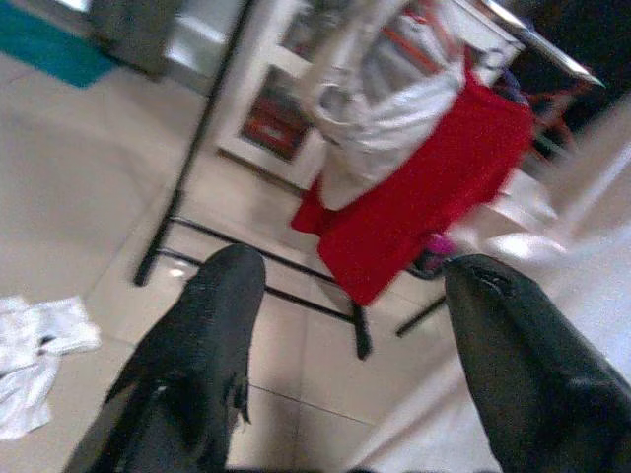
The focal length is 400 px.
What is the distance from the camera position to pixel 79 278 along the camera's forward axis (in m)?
0.868

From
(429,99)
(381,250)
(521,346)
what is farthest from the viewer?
(381,250)

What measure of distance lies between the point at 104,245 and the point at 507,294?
102.3 cm

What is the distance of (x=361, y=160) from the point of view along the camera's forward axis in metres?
0.811

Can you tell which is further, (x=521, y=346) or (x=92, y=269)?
(x=92, y=269)

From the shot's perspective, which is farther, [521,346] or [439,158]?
[439,158]

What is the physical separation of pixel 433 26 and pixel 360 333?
80.6cm

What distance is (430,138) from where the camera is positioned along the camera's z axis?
87.6cm

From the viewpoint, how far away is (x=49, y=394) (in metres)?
0.711

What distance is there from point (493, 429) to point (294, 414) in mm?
924

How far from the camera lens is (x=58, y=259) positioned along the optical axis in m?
0.868

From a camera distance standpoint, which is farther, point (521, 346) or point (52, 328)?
point (52, 328)

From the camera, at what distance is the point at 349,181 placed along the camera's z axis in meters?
0.911

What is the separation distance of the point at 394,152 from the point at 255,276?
0.744 metres

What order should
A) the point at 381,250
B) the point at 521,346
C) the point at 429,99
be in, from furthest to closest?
the point at 381,250
the point at 429,99
the point at 521,346

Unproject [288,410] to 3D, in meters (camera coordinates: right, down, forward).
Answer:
(-0.067, 0.391, 0.915)

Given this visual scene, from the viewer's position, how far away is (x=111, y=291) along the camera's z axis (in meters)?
0.885

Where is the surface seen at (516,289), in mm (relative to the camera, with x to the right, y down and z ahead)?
(37, 9, 74)

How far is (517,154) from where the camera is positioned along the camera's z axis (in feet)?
2.640

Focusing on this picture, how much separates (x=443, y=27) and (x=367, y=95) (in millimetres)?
191

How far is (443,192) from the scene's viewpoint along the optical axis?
86.3 centimetres

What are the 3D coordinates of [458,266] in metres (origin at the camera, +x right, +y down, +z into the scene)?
(0.033, 0.006, 0.093)

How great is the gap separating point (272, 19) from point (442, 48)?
0.597 m
